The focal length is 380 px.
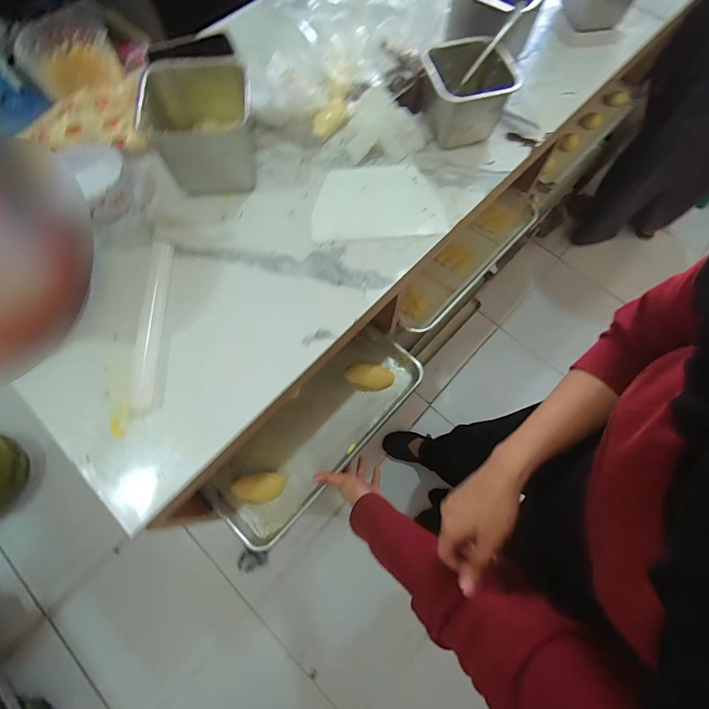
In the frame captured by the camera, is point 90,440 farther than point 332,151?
No

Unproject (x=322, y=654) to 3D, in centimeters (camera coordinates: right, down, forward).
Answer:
(-9.0, 83.9, 106.4)

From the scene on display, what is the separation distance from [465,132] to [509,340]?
93.2 cm

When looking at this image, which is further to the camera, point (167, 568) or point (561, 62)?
point (167, 568)

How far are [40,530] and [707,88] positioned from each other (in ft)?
7.510

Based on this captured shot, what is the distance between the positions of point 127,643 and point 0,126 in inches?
65.49

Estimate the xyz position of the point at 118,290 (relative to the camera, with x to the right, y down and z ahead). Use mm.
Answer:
(-312, -85, 504)

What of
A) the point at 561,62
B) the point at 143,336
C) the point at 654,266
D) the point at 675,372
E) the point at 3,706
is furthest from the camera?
the point at 654,266

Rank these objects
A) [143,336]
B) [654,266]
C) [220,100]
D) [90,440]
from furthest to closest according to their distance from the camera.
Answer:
[654,266]
[220,100]
[143,336]
[90,440]

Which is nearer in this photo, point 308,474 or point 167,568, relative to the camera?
point 308,474

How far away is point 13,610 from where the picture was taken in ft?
3.498

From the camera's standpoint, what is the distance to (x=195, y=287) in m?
0.519

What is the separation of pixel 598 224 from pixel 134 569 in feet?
6.583

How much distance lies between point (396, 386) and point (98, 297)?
47.0 cm

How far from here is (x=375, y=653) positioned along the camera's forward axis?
1073 millimetres

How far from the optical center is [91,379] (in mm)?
458

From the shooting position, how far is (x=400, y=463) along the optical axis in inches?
47.71

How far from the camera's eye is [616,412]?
0.974 ft

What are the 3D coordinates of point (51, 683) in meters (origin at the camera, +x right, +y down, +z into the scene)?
(-0.803, 0.872, 1.010)

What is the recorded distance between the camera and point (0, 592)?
1087 millimetres

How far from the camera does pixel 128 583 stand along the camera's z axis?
1.089 metres

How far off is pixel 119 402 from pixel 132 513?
13.0 cm

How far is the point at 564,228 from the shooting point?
1573 millimetres
